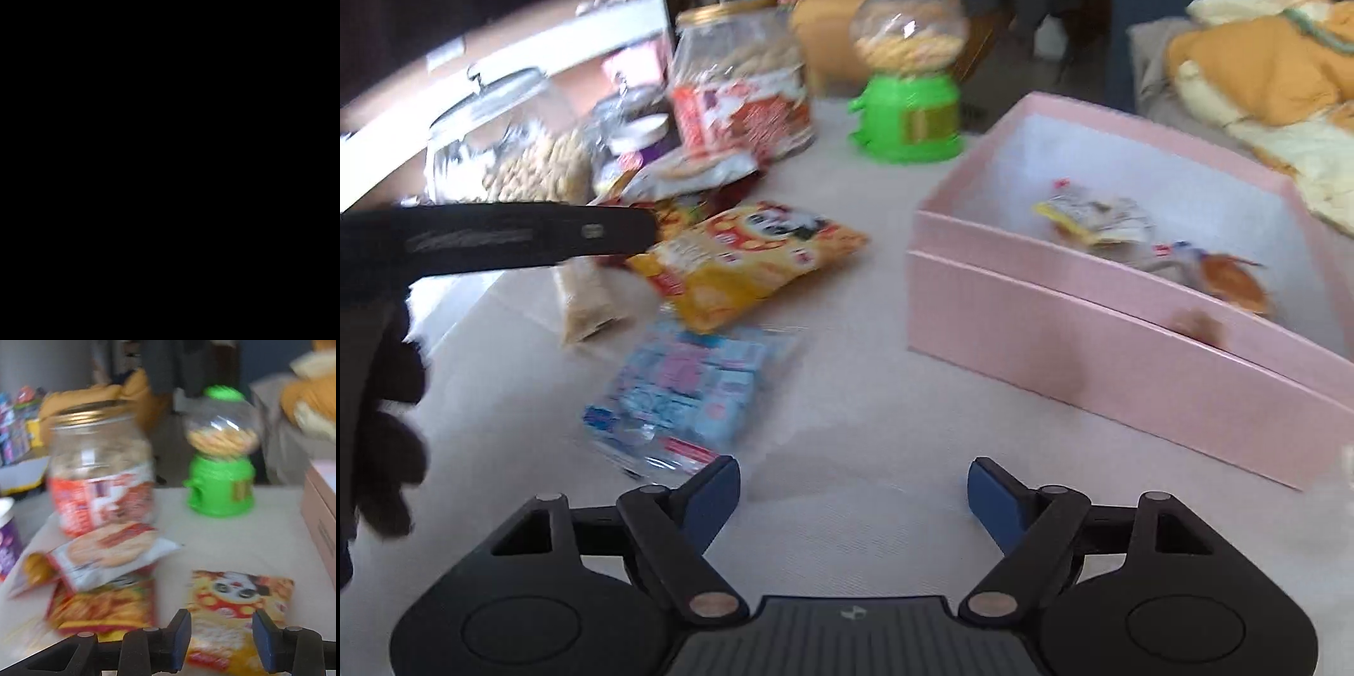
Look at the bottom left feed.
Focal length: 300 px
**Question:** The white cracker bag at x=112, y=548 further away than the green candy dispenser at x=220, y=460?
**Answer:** No

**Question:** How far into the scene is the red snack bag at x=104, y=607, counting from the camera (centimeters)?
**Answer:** Approximately 21.9 cm

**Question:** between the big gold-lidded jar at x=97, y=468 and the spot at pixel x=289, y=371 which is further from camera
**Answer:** The spot at pixel x=289, y=371

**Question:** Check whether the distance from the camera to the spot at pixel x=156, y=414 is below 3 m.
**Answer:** Yes

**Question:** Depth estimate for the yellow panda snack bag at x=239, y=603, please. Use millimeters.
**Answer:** Approximately 191 mm

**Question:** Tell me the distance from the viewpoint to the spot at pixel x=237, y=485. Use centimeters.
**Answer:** Approximately 33.7 cm

